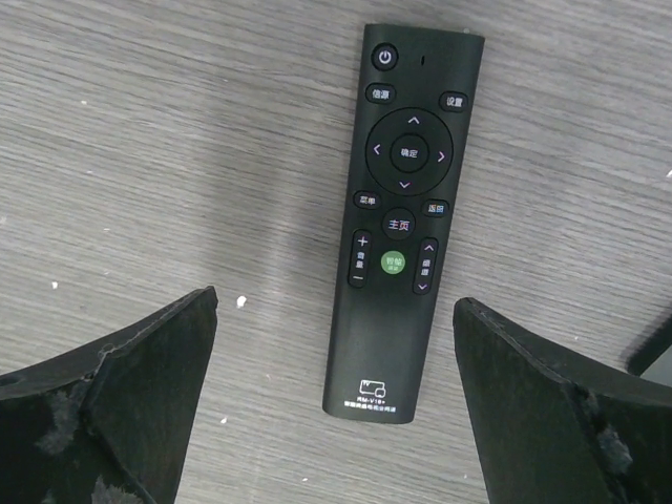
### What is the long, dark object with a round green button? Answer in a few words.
A remote control

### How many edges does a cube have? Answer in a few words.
Twelve edges

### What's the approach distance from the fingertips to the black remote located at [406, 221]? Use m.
roughly 0.030 meters

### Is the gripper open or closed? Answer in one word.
Open

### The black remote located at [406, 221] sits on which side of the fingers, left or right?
right

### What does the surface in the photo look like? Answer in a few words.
Grey wood grain

